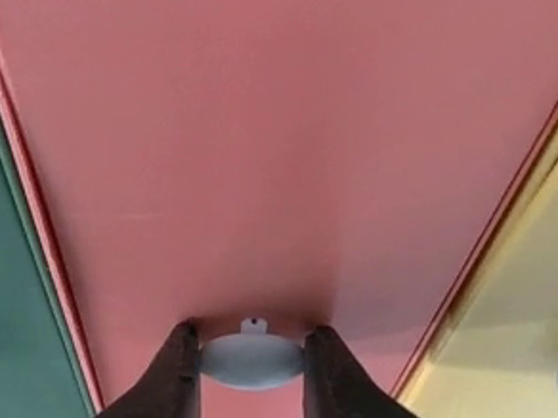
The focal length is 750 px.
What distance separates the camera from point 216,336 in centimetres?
14.6

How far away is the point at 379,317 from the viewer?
143mm

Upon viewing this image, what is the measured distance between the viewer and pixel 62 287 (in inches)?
4.97

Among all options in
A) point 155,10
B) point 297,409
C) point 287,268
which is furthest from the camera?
point 297,409

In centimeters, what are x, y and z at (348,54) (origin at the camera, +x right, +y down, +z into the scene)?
(0.8, -1.8, 8.6)

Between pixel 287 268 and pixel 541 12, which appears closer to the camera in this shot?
pixel 541 12

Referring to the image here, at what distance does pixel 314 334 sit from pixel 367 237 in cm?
2.6

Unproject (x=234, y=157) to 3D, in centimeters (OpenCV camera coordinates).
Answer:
(-0.6, -0.7, 10.1)

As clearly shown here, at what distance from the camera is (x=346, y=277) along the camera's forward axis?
129 millimetres

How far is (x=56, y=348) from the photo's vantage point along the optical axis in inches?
5.87

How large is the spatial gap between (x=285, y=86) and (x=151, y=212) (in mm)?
32

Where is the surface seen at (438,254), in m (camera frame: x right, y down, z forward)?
(0.026, 0.008, 0.125)

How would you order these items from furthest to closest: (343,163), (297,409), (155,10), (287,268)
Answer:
1. (297,409)
2. (287,268)
3. (343,163)
4. (155,10)

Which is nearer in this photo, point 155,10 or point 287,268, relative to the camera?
point 155,10

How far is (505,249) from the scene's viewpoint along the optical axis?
0.398 ft

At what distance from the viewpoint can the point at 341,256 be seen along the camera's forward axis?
12.3 cm

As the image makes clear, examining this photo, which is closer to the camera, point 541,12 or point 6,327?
point 541,12

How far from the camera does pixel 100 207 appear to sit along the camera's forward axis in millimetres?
110

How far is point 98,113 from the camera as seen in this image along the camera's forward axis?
0.093 m

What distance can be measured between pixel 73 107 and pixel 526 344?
4.05 inches

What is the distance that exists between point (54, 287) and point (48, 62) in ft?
0.179

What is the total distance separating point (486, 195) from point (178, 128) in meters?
0.047

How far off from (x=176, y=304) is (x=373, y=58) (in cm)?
6.6
